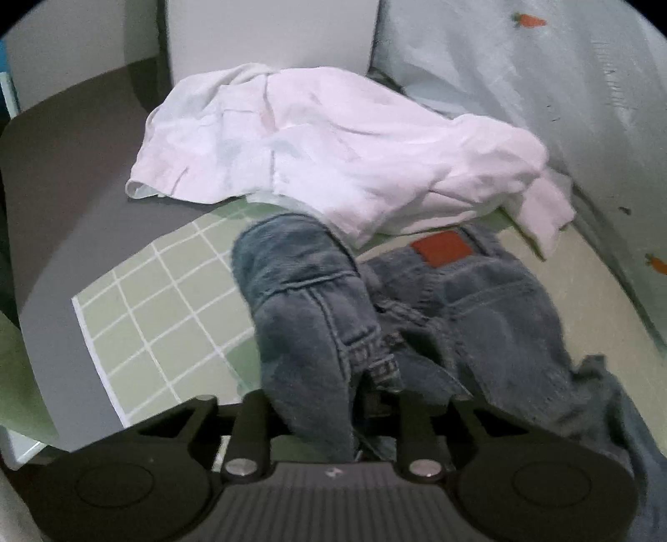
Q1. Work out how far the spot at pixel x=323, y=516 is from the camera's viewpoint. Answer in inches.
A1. Around 1.8 in.

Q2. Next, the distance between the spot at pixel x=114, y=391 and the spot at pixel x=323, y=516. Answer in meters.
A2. Approximately 0.231 m.

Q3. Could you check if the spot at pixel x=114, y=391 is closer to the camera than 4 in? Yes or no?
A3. No.

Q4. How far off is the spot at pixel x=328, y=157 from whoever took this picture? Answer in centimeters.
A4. The camera is 27.1 cm from the spot at pixel x=328, y=157.

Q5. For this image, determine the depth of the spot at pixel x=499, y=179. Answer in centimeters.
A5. Roughly 30.3 cm from the viewpoint.

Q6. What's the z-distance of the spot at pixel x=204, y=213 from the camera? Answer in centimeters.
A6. Somewhere near 29.0 cm.

